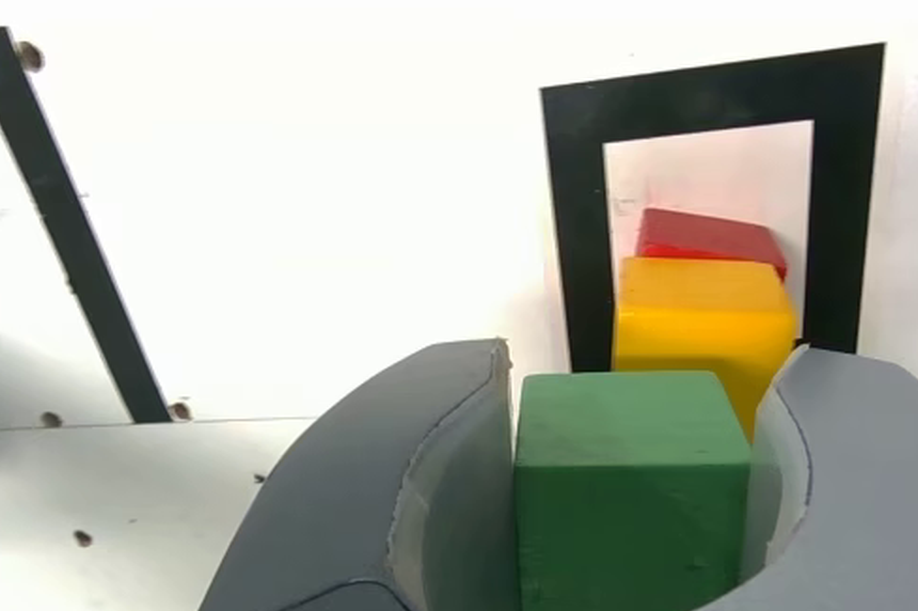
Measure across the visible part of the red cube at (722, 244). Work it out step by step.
Physical size ~ 4.2 cm
Edges: (640, 229), (784, 256)
Size in the image = sqrt((784 - 640)**2 + (256 - 229)**2) = 147 px
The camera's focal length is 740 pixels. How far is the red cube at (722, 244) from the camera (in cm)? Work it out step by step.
Depth = focal length * physical size / size in the image = 740 * 4.2 / 147 = 21.1 cm
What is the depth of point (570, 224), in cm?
24.1
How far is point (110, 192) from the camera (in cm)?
26.1
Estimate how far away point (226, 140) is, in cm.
24.5
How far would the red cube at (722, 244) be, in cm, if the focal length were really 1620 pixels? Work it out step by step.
Depth = focal length * physical size / size in the image = 1620 * 4.2 / 147 = 46.3 cm
